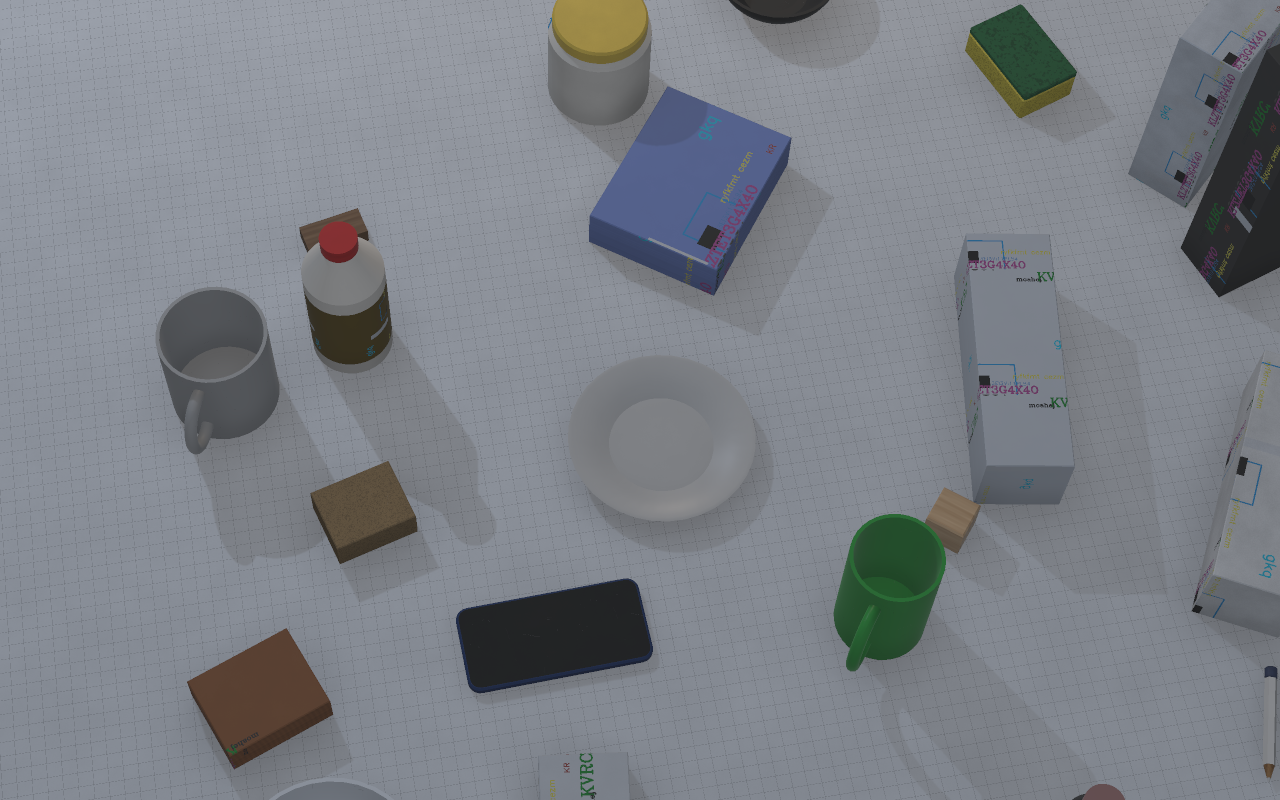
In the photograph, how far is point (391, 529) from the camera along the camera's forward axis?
72.77 inches

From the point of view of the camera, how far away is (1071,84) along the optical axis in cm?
208.5

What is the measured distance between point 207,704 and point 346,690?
10.7 cm

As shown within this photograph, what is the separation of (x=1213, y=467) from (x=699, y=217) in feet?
1.54

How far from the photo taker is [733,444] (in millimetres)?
1908

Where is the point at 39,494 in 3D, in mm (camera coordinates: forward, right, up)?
(1879, -479, -75)

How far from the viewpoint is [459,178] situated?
2038mm

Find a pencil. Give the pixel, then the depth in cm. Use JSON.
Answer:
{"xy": [1270, 720], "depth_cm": 181.0}

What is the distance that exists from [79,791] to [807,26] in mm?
927

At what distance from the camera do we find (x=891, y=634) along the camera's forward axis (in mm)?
1790

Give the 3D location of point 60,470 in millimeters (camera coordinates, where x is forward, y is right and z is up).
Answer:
(1890, -465, -57)

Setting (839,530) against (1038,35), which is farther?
(1038,35)

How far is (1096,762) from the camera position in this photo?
179.9 cm

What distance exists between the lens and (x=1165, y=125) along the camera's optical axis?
1.98 m

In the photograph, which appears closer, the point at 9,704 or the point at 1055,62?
the point at 9,704

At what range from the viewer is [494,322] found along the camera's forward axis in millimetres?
1969

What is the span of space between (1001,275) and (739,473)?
272 millimetres

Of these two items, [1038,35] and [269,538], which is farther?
[1038,35]
